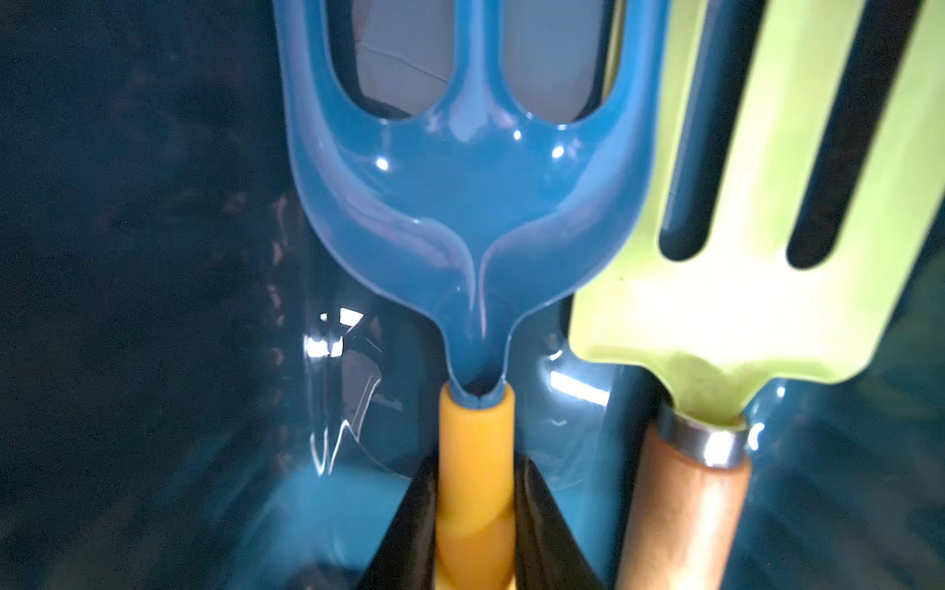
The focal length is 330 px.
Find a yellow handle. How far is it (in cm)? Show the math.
Location: (477, 433)
Edge pixels: (438, 486), (513, 487)
Size in the image = √((513 - 438)² + (487 - 486)²) = 75 px
Actual size ≈ 1.8 cm
Depth = focal length × actual size / size in the image = 330 × 1.8 / 75 = 7.9 cm
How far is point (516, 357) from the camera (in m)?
0.10
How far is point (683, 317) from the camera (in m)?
0.08
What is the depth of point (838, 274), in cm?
6.7
